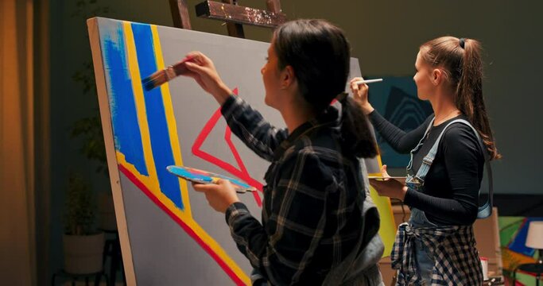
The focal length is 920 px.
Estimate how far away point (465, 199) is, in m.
3.053
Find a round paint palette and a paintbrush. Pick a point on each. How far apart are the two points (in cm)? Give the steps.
Round paint palette: pixel (207, 177), depth: about 276.4 cm
Paintbrush: pixel (166, 74), depth: about 305.8 cm
Difference across the image: about 36.9 cm
Depth difference = 305.8 - 276.4 = 29.4 cm
Distance = sqrt(difference across the image^2 + depth difference^2) = sqrt(36.9^2 + 29.4^2) = 47.2 cm
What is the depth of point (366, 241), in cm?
256.3
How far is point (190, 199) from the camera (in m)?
3.169
